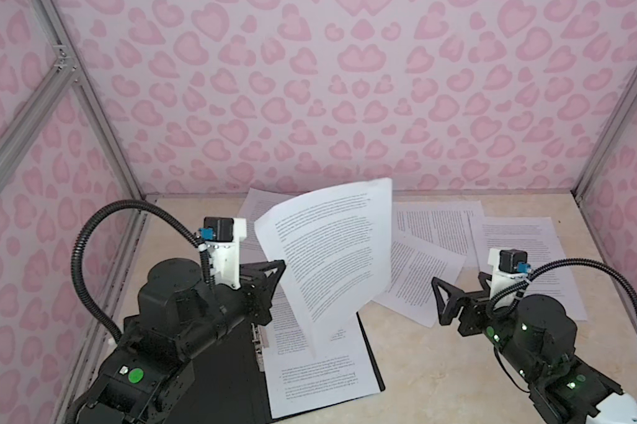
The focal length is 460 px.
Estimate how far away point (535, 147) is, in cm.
116.3
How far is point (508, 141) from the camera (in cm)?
115.5
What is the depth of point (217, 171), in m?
1.21
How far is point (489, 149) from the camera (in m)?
1.17
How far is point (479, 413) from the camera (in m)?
0.87
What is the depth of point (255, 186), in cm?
125.1
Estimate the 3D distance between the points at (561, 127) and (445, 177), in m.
0.30
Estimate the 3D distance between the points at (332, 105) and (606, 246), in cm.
77.5
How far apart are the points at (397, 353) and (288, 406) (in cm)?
24.4
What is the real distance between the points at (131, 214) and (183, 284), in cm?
87.0
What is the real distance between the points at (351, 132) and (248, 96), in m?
0.26
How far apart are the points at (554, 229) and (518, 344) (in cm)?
64.1
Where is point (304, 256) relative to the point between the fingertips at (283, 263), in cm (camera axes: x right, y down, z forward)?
2.9, -0.9, 2.9
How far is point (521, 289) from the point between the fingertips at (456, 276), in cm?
14.7
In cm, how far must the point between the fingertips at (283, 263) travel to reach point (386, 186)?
18.7
